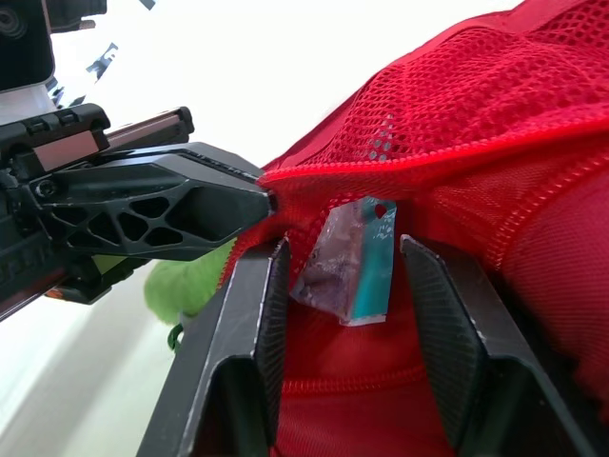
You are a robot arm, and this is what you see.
From the camera, how far is the small teal-edged sachet seen at 356,252? Answer in cm.
Answer: 12.3
Length of the straight line joining the surface at 140,191 and the small teal-edged sachet seen at 356,252? Answer in cm.
Answer: 6.8
Distance of the surface at 256,178 from the lens? Answer in cm.
Answer: 10.1
The surface at 558,168 vs the surface at 294,252: is the first one farther from the camera?
Answer: No
how far away is the surface at 140,191 from the camera in this shot
Answer in cm.
Answer: 10.1
